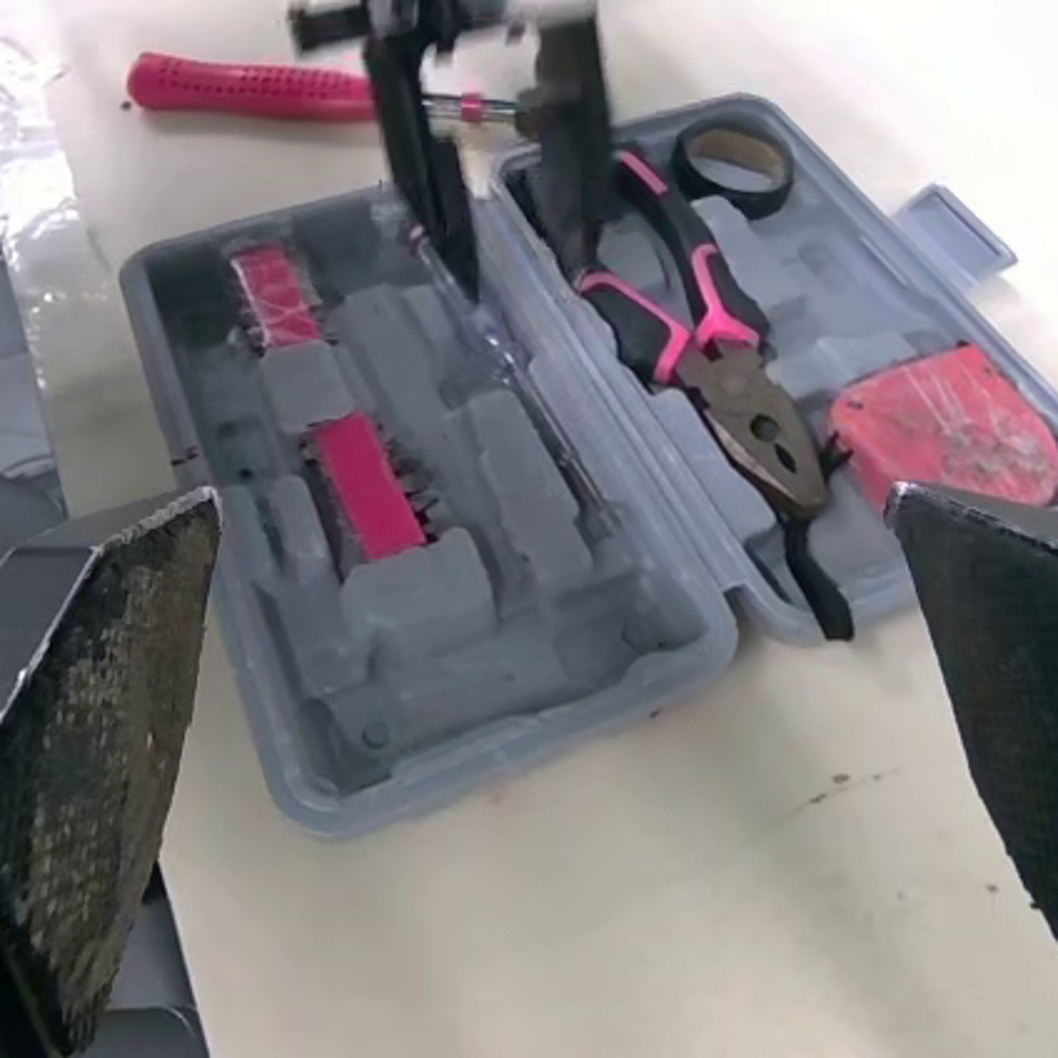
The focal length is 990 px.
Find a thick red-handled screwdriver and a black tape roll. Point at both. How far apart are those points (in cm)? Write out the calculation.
Thick red-handled screwdriver: pixel (165, 83), depth ≈ 38.3 cm
Black tape roll: pixel (719, 140), depth ≈ 34.6 cm
Offset across the image ≈ 21.0 cm
Depth offset = 38.3 - 34.6 = 3.7 cm
Distance = sqrt(offset across the image^2 + depth offset^2) = sqrt(21.0^2 + 3.7^2) = 21.3 cm
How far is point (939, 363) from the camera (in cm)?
28.8
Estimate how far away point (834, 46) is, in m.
0.426
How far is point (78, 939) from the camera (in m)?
0.066
